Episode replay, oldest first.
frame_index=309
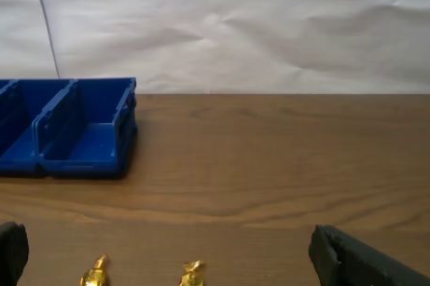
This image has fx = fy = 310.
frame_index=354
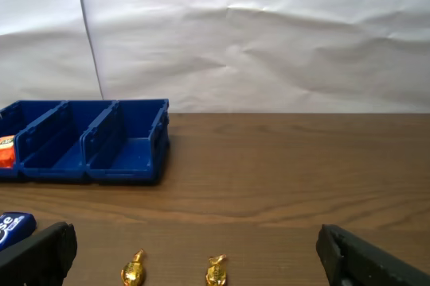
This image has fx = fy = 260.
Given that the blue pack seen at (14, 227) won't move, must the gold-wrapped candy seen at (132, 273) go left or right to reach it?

left

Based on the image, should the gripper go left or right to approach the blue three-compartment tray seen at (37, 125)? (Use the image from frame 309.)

left

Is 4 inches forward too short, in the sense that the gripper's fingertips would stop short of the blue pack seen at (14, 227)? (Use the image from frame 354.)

yes

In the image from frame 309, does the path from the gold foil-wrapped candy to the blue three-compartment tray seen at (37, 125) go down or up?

up

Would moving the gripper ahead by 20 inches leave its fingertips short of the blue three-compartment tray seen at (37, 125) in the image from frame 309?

no

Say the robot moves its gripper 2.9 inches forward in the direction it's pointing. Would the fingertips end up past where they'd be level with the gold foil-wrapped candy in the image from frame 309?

no

